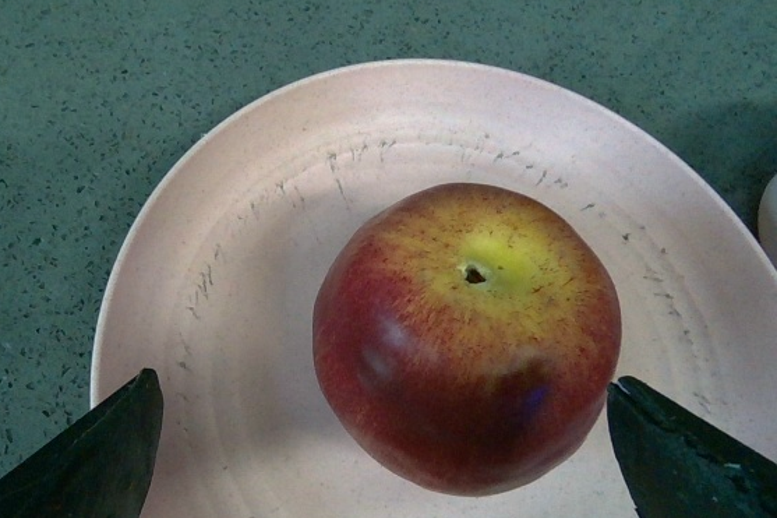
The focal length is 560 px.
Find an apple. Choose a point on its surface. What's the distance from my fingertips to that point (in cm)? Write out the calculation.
Where the fingertips would meet: pixel (378, 393), depth ~ 10.2 cm
Apple: pixel (468, 317), depth ~ 11.8 cm
Forward = object depth - fingertip depth = 11.8 - 10.2 = 1.6 cm
Right of the fingertips ~ 2.0 cm
Down from the fingertips ~ -1.3 cm
Total distance = sqrt(forward**2 + right**2 + down**2) = sqrt(1.6**2 + 2.0**2 + (-1.3)**2) = 2.9 cm
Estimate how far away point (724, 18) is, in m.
0.290
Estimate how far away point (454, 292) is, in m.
0.121
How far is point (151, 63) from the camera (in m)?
0.236
